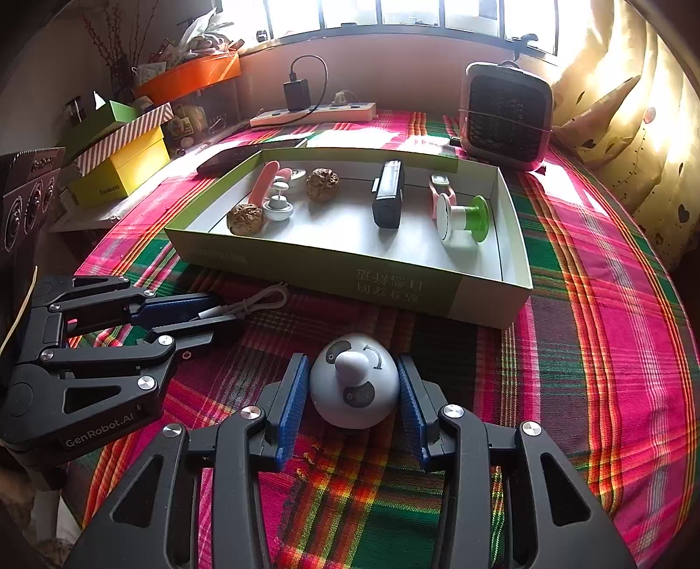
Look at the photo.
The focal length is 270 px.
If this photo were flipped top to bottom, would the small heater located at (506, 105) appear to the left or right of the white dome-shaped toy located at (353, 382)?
Right
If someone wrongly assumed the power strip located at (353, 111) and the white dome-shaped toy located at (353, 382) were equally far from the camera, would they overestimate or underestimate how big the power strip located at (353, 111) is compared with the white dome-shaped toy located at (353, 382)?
Underestimate
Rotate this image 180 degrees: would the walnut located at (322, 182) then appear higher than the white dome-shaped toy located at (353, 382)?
No
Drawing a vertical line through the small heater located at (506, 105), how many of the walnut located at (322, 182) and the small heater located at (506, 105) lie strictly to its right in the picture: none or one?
None
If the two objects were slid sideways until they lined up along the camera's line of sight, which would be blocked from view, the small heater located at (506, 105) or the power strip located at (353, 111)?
The power strip
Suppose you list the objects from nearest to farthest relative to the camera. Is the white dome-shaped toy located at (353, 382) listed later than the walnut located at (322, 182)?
No
